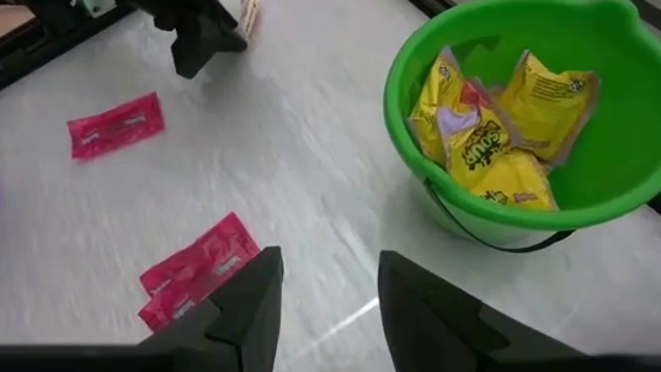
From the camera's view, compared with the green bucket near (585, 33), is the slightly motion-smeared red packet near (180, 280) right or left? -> left
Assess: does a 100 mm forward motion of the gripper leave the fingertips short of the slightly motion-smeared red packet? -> yep
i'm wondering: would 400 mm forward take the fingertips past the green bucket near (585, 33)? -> yep
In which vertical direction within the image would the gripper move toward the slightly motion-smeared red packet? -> down
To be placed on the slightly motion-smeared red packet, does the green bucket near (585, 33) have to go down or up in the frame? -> down
